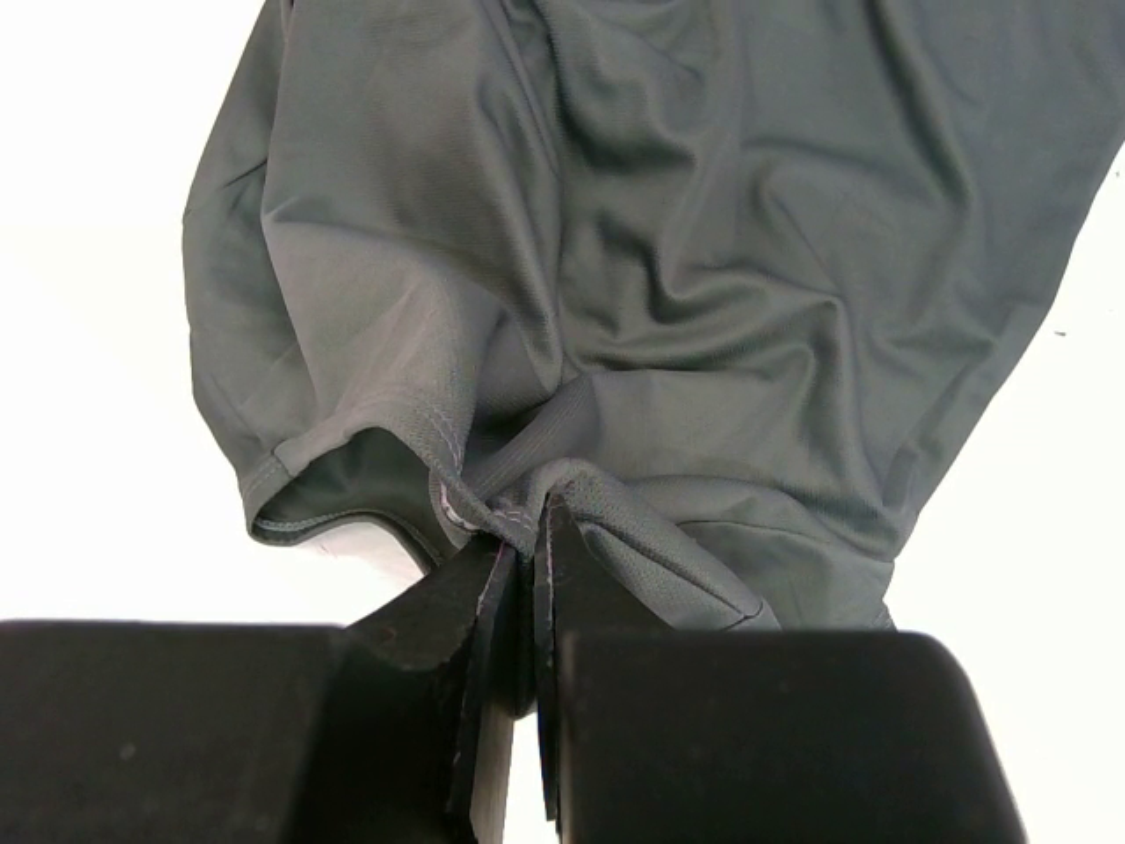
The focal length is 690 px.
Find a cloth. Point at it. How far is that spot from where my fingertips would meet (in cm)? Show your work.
Where the fingertips would meet: at (533, 509), depth ≈ 14.9 cm
Cloth: at (705, 268), depth ≈ 26.9 cm
Forward = object depth - fingertip depth = 26.9 - 14.9 = 12.0 cm
Right of the fingertips ≈ 6.2 cm
Down from the fingertips ≈ -8.1 cm
Total distance = √(forward² + right² + down²) = √(12.0² + 6.2² + (-8.1)²) = 15.7 cm
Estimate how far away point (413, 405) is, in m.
0.166
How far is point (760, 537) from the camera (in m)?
0.264
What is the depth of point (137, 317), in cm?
29.8
